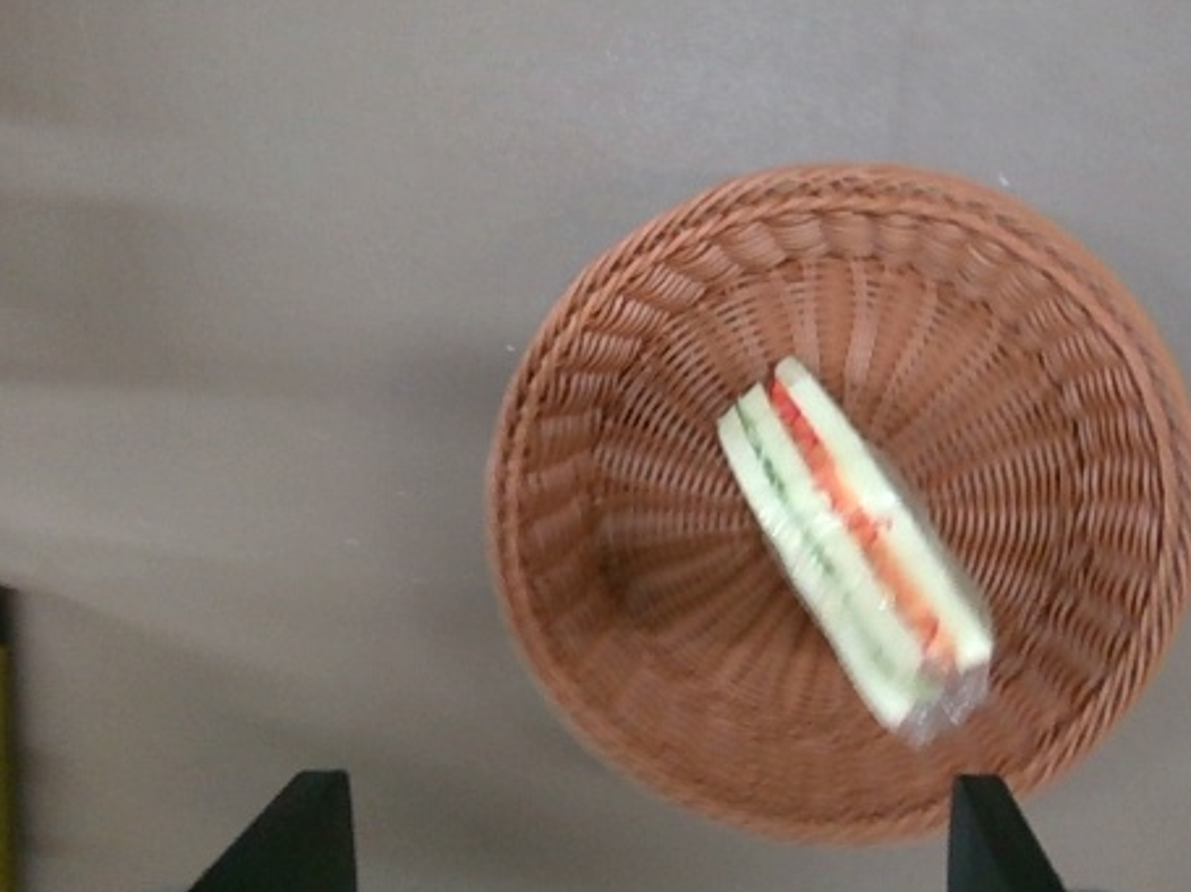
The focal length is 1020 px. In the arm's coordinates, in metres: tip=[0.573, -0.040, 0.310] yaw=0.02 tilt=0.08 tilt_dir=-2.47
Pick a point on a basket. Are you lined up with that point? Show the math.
Basket: at (969, 333)
Going straight down, the gripper lands at: (739, 458)
Gap right in the image ≈ 0.098 m
Gap up in the image ≈ 0.047 m
Image right, in the arm's axes = (cos(yaw), sin(yaw)) = (cos(0.02), sin(0.02)) = (1.000, 0.020)
Image up, in the arm's axes = (-sin(yaw), cos(yaw)) = (-0.020, 1.000)
Move = gap right × image right + gap up × image up = 0.098 × (1.000, 0.020) + 0.047 × (-0.020, 1.000) = (0.097, 0.049) m
New position = tip + move = (0.573, -0.040) + (0.097, 0.049) = (0.670, 0.009) m
Distance to move = √(0.097² + 0.049²) = 0.109 m
Lined up (within 0.02 m)? 0.109 ≥ 0.02, so no
